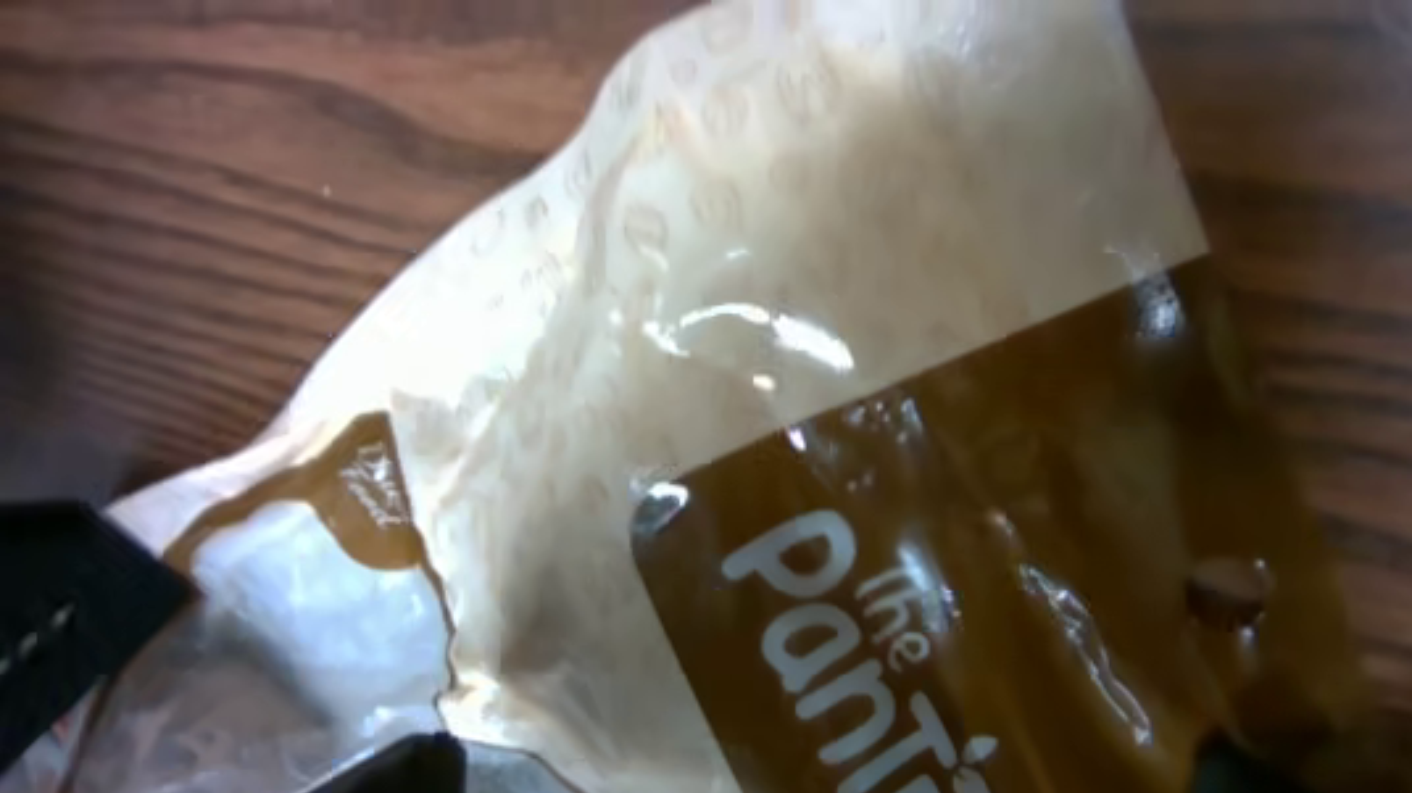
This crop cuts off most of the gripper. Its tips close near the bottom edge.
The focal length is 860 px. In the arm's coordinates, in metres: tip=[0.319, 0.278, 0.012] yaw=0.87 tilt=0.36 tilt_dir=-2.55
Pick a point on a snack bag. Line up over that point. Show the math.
Snack bag: pixel (770, 475)
Where the gripper would land: (828, 784)
Gap right in the picture ≈ -0.008 m
Gap up in the picture ≈ 0.034 m
Picture right, in the arm's axes = (cos(yaw), sin(yaw)) = (cos(0.87), sin(0.87)) = (0.645, 0.764)
Picture up, in the arm's axes = (-sin(yaw), cos(yaw)) = (-0.764, 0.645)
Move = gap right × picture right + gap up × picture up = -0.008 × (0.645, 0.764) + 0.034 × (-0.764, 0.645) = (-0.031, 0.016) m
Goal = tip + move = (0.319, 0.278) + (-0.031, 0.016) = (0.288, 0.294) m
Length of the move = √((-0.031)² + 0.016²) = 0.035 m
Lined up already (within 0.02 m)? 0.035 ≥ 0.02, so no
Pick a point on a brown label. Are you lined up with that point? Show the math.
Brown label: pixel (918, 567)
Where the gripper would land: (828, 784)
Gap right in the picture ≈ 0.008 m
Gap up in the picture ≈ 0.025 m
Picture right, in the arm's axes = (cos(yaw), sin(yaw)) = (cos(0.87), sin(0.87)) = (0.645, 0.764)
Picture up, in the arm's axes = (-sin(yaw), cos(yaw)) = (-0.764, 0.645)
Move = gap right × picture right + gap up × picture up = 0.008 × (0.645, 0.764) + 0.025 × (-0.764, 0.645) = (-0.014, 0.022) m
Goal = tip + move = (0.319, 0.278) + (-0.014, 0.022) = (0.305, 0.300) m
Length of the move = √((-0.014)² + 0.022²) = 0.026 m
Lined up (within 0.02 m)? 0.026 ≥ 0.02, so no
